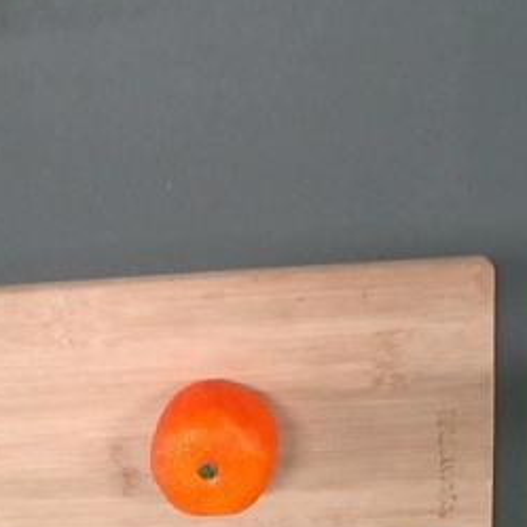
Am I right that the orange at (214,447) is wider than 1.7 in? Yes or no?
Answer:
Yes.
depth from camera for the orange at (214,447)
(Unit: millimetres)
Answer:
The depth is 417 mm.
